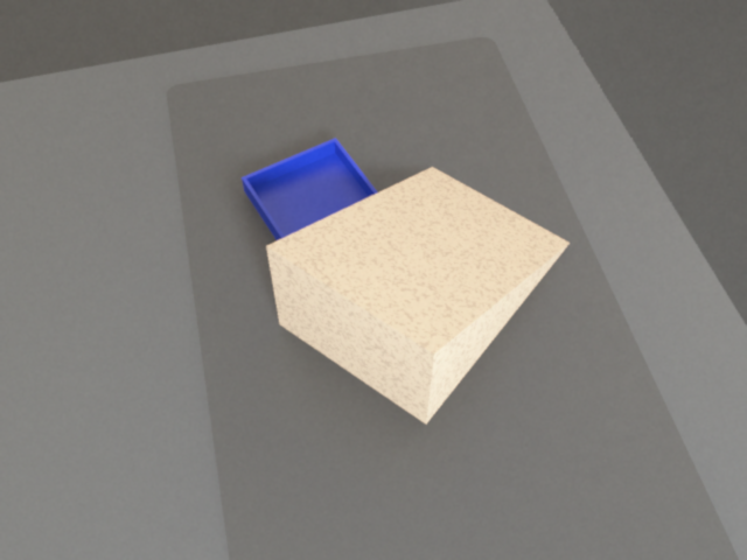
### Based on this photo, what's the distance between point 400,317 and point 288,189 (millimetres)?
204 millimeters

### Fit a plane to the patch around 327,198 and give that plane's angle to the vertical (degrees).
90°

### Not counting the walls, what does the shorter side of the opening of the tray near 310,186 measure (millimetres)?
63 millimeters

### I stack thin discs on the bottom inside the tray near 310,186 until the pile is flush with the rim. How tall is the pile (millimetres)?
13 millimeters

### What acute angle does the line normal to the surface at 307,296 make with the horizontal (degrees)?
0°

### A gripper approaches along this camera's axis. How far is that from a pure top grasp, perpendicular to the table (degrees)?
35°

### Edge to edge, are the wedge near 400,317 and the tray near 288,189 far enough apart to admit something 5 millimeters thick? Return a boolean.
true

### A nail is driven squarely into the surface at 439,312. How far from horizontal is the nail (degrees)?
64°

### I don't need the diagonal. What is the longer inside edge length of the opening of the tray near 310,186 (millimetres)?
76 millimeters

